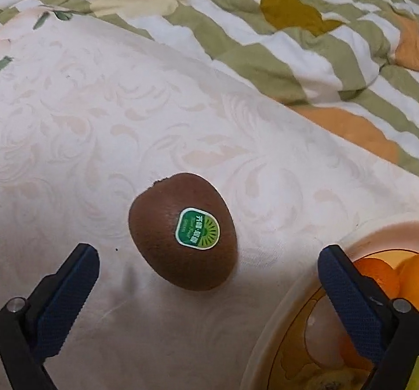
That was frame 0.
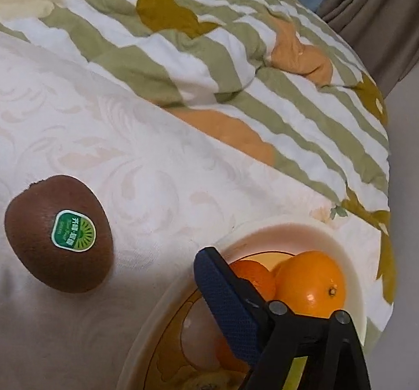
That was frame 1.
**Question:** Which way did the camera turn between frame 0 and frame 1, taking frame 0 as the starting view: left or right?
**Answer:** right

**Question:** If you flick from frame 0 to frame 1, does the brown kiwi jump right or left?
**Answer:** left

